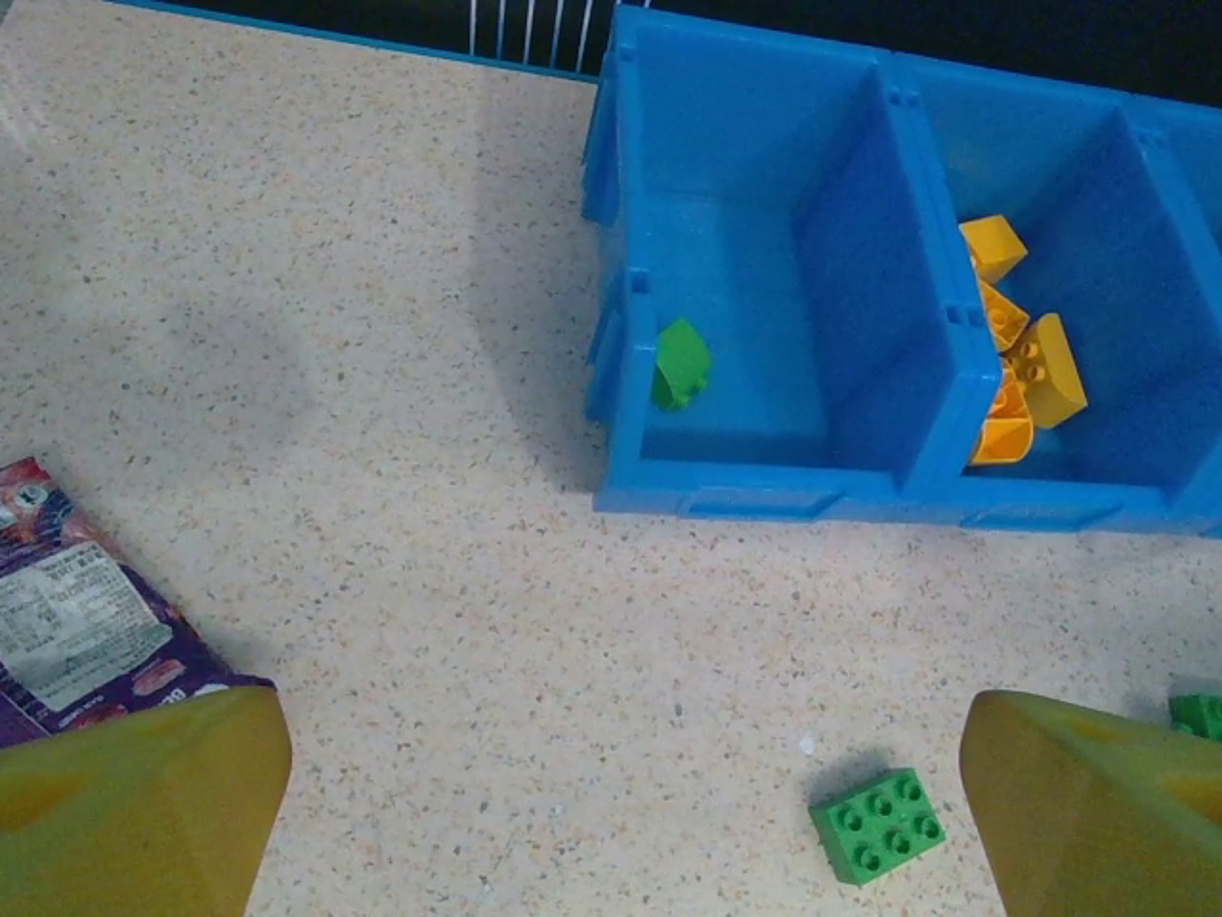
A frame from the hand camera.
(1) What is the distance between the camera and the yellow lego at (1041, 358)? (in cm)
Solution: 43.2 cm
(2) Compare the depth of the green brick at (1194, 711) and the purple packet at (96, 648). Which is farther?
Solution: the green brick
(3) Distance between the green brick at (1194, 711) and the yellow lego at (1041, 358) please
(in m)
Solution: 0.202 m
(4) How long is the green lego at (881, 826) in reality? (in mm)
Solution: 51 mm
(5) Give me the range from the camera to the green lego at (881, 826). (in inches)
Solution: 12.6 in
